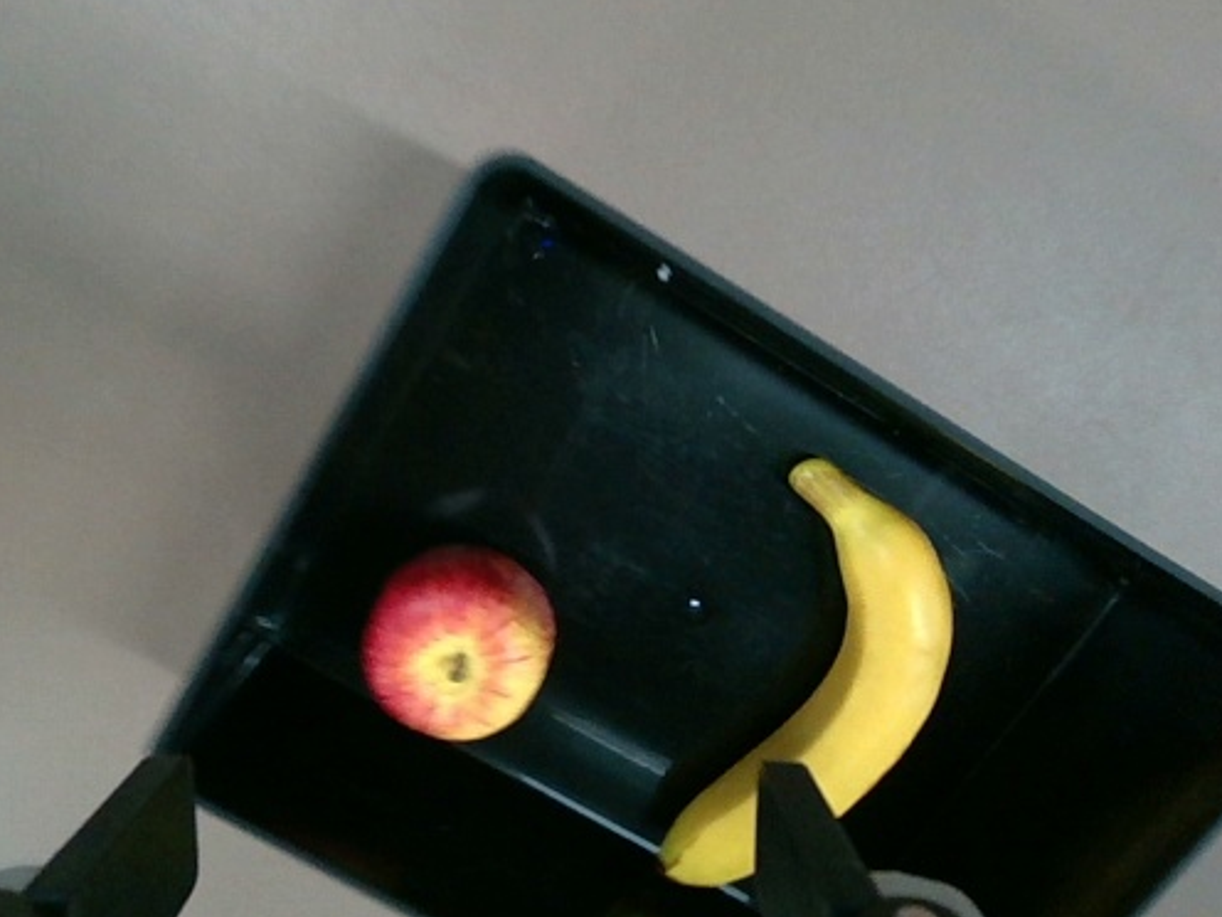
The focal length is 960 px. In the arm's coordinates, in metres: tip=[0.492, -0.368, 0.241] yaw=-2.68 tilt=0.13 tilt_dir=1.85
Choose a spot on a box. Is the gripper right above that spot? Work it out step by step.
Box: pixel (479, 343)
Going straight down, the gripper lands at: (523, 481)
Offset right in the picture: about -0.016 m
Offset up in the picture: about 0.057 m
Picture right, in the arm's axes = (cos(yaw), sin(yaw)) = (cos(-2.68), sin(-2.68)) = (-0.895, -0.445)
Picture up, in the arm's axes = (-sin(yaw), cos(yaw)) = (0.445, -0.895)
Move = offset right * picture right + offset up * picture up = -0.016 * (-0.895, -0.445) + 0.057 * (0.445, -0.895) = (0.040, -0.044) m
Goal = tip + move = (0.492, -0.368) + (0.040, -0.044) = (0.532, -0.412) m
Distance to move = sqrt(0.040^2 + (-0.044)^2) = 0.059 m
Lined up (within 0.02 m)? 0.059 >= 0.02, so no
